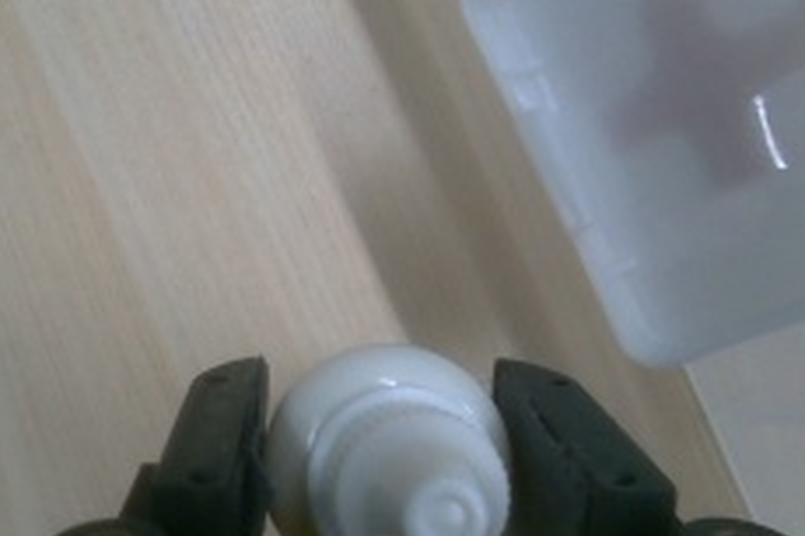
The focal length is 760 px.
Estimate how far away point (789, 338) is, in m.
0.179
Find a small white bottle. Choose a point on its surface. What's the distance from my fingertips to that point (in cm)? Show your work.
Where the fingertips would meet: pixel (366, 412), depth ≈ 11.2 cm
Small white bottle: pixel (386, 446), depth ≈ 7.8 cm
Ahead = object depth − fingertip depth = 7.8 − 11.2 = -3.4 cm
Right of the fingertips ≈ -0.1 cm
Down from the fingertips ≈ 0.2 cm
Distance = √(ahead² + right² + down²) = √((-3.4)² + (-0.1)² + 0.2²) = 3.4 cm
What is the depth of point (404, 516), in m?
0.075
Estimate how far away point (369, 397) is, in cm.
8.6
